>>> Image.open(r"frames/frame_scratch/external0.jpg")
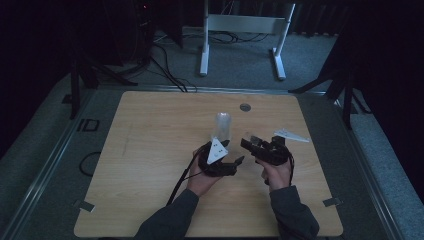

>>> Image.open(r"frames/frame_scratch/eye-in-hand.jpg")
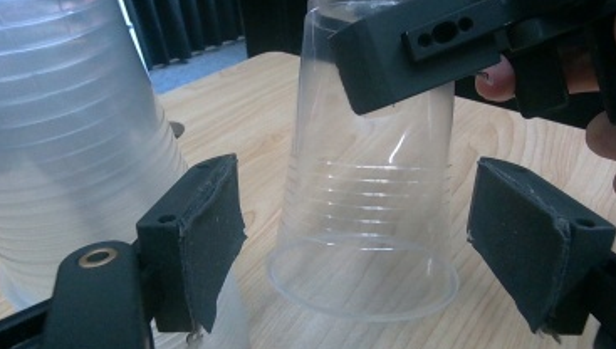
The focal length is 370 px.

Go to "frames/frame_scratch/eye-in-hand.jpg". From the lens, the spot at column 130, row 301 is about 0.068 metres away.
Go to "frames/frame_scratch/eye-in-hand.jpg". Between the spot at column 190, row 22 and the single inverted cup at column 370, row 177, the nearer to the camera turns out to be the single inverted cup at column 370, row 177.
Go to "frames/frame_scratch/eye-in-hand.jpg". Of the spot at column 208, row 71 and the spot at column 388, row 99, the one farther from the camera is the spot at column 208, row 71.
